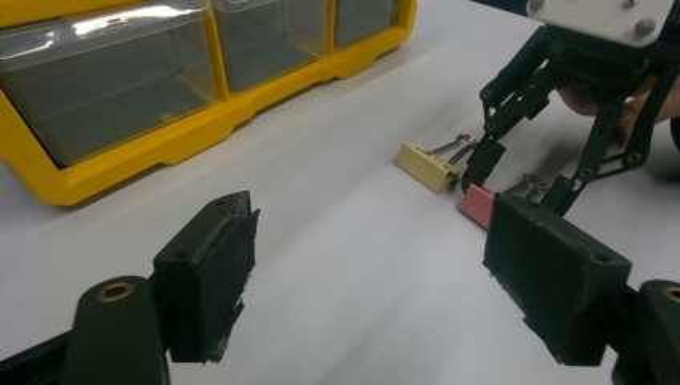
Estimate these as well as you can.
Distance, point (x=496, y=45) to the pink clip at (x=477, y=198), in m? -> 0.310m
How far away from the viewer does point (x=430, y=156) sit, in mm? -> 258mm
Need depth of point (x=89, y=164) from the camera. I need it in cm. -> 22.2cm
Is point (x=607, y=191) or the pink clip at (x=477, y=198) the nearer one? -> The pink clip at (x=477, y=198)
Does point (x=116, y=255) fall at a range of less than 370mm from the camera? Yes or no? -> Yes
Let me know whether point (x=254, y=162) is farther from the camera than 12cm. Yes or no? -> Yes
